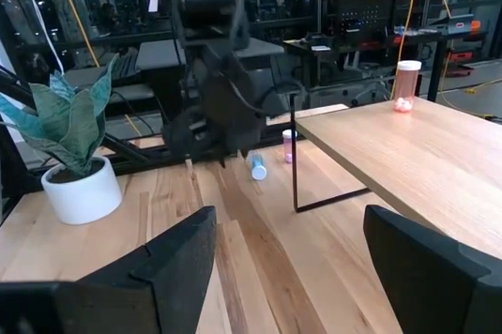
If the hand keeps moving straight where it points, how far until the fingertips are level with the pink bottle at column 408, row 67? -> The pink bottle at column 408, row 67 is 0.298 metres ahead.
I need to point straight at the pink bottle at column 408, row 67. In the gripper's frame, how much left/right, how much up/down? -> Move 0.165 metres to the right and 0.037 metres up.
